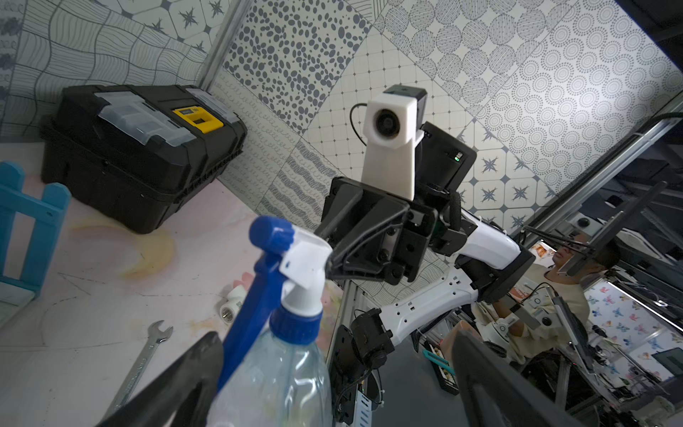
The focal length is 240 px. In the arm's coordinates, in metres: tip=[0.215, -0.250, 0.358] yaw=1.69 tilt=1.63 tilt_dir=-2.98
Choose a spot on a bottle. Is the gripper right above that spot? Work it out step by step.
Bottle: at (276, 390)
Spot straight below the gripper: below the image
Error right in the image ≈ 0.001 m
Error up in the image ≈ 0.013 m
Image right, in the arm's axes = (cos(yaw), sin(yaw)) = (cos(1.69), sin(1.69)) = (-0.119, 0.993)
Image up, in the arm's axes = (-sin(yaw), cos(yaw)) = (-0.993, -0.119)
Move = error right × image right + error up × image up = 0.001 × (-0.119, 0.993) + 0.013 × (-0.993, -0.119) = (-0.013, -0.001) m
Goal = tip + move = (0.215, -0.250) + (-0.013, -0.001) = (0.202, -0.251) m
Length of the move = √((-0.013)² + (-0.001)²) = 0.013 m
Lined up (within 0.02 m)? 0.013 < 0.02, so yes
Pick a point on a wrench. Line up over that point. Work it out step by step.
Wrench: at (157, 337)
Spot straight below the gripper: below the image
Error right in the image ≈ -0.099 m
Error up in the image ≈ 0.191 m
Image right, in the arm's axes = (cos(yaw), sin(yaw)) = (cos(1.69), sin(1.69)) = (-0.119, 0.993)
Image up, in the arm's axes = (-sin(yaw), cos(yaw)) = (-0.993, -0.119)
Move = error right × image right + error up × image up = -0.099 × (-0.119, 0.993) + 0.191 × (-0.993, -0.119) = (-0.178, -0.121) m
Goal = tip + move = (0.215, -0.250) + (-0.178, -0.121) = (0.037, -0.371) m
Length of the move = √((-0.178)² + (-0.121)²) = 0.215 m
Lined up before the move (within 0.02 m)? 0.215 ≥ 0.02, so no
